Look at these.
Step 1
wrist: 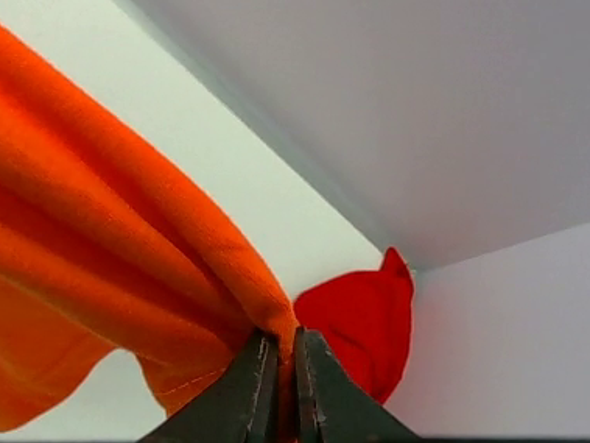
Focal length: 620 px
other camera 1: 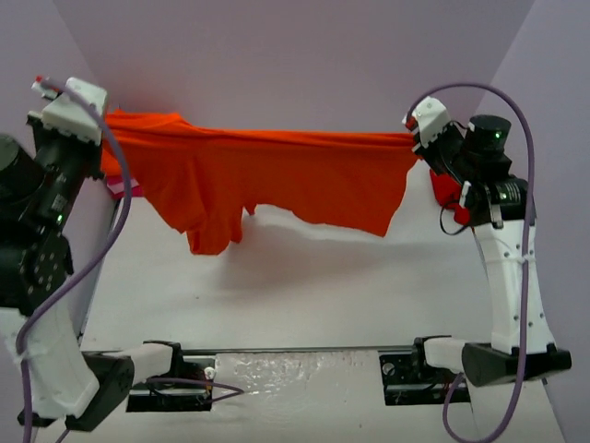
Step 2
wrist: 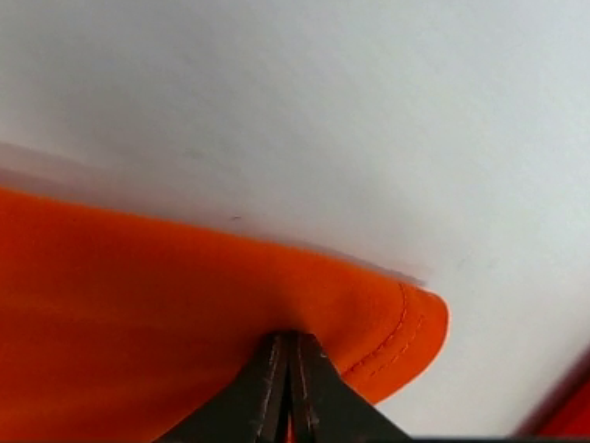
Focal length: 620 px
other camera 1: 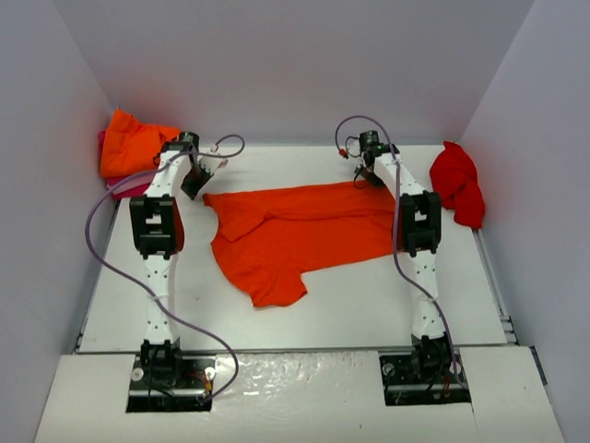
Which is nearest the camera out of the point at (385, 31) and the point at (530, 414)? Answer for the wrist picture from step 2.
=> The point at (385, 31), I think.
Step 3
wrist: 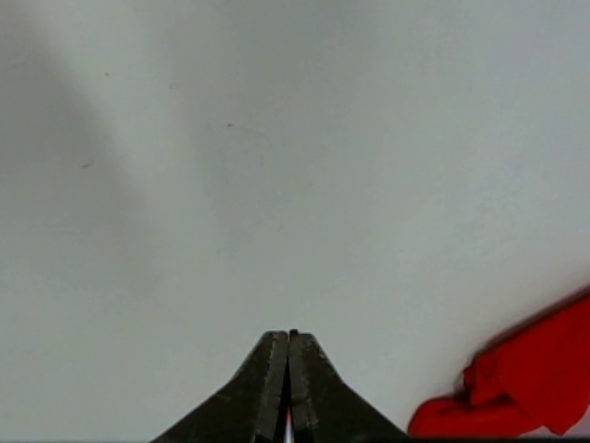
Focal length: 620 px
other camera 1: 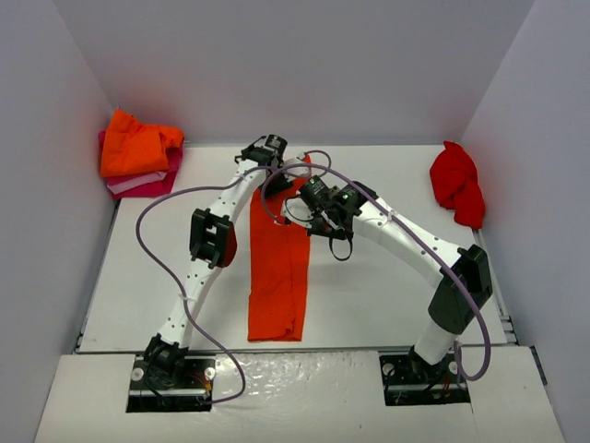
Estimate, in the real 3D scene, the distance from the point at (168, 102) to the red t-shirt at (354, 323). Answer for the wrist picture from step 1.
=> My estimate is 297 mm.
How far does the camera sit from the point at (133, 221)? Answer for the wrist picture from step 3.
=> 300 mm, roughly.
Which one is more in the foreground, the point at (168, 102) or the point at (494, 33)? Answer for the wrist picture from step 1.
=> It looks like the point at (494, 33) is nearer.
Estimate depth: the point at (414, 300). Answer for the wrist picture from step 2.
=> 165 mm or so.
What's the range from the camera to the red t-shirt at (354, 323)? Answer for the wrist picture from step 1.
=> 640 mm, roughly.
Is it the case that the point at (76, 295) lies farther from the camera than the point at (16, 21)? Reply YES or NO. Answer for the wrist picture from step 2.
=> YES
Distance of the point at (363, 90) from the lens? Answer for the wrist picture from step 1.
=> Roughly 622 mm from the viewpoint.
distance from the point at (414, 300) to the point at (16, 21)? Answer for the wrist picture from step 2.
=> Close to 117 mm.
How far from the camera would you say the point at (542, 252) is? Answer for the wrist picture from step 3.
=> I'd estimate 484 mm.
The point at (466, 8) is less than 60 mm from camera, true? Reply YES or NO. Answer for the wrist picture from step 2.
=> NO
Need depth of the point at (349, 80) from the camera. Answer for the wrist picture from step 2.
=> It's roughly 121 mm from the lens.
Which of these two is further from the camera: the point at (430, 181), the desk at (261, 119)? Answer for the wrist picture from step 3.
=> That's the point at (430, 181).
